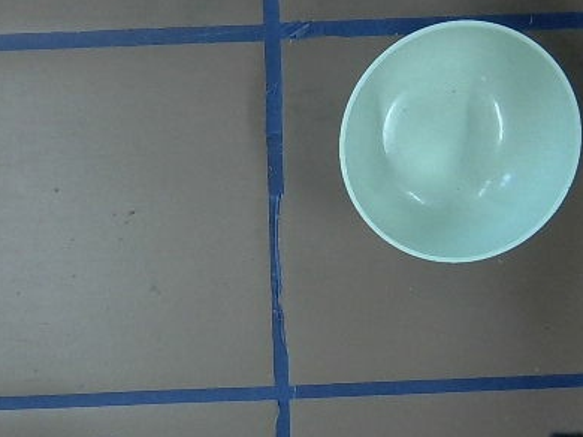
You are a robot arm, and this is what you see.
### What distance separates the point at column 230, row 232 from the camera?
about 45.5 cm

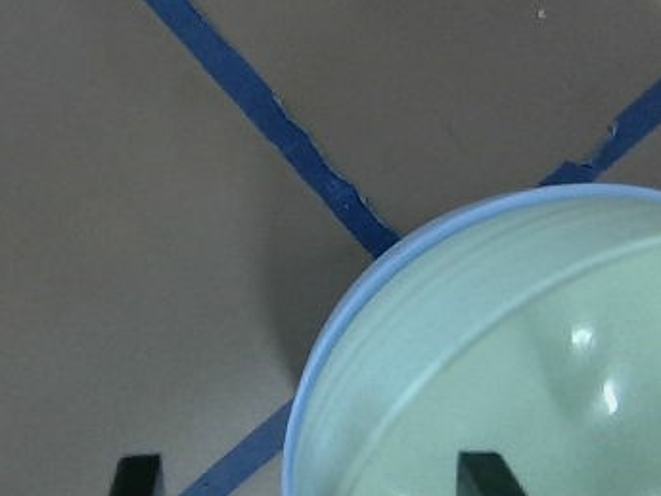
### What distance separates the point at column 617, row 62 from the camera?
about 25.3 cm

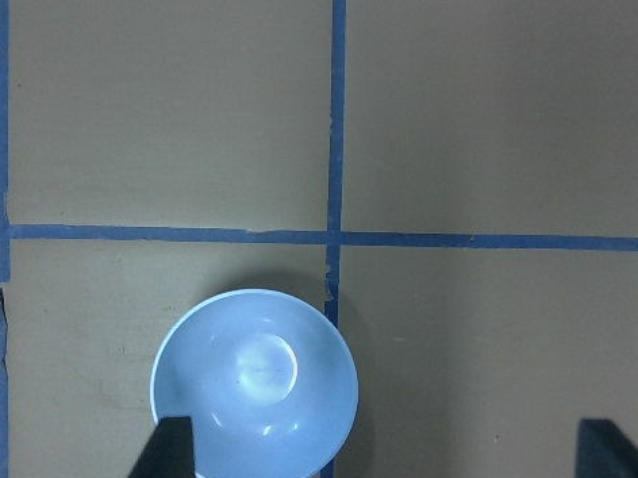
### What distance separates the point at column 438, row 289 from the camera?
about 46.3 cm

